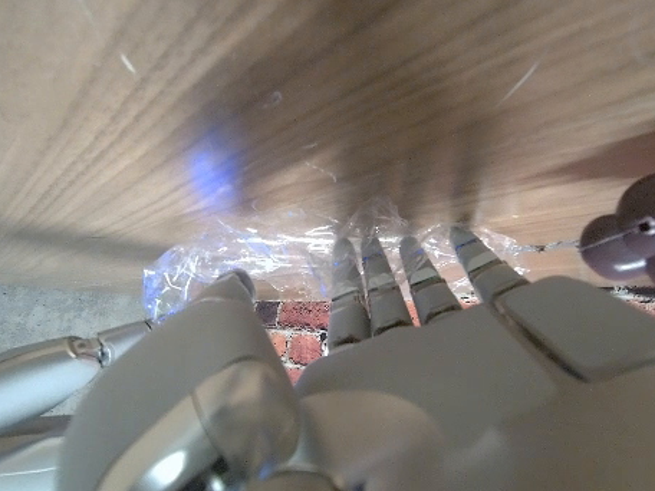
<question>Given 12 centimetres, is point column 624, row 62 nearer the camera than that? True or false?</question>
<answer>true</answer>
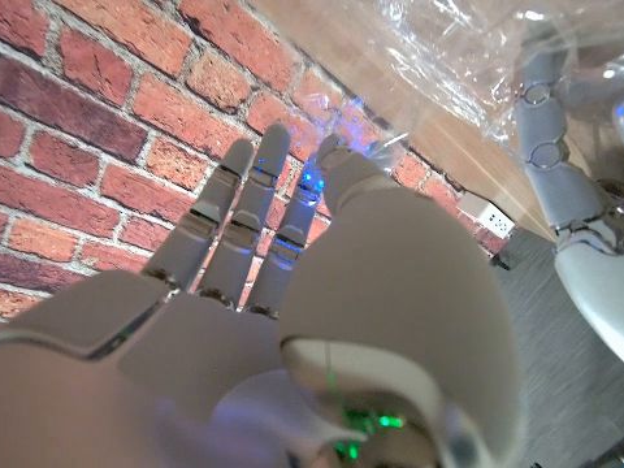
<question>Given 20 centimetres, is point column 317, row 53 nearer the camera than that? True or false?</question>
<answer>false</answer>
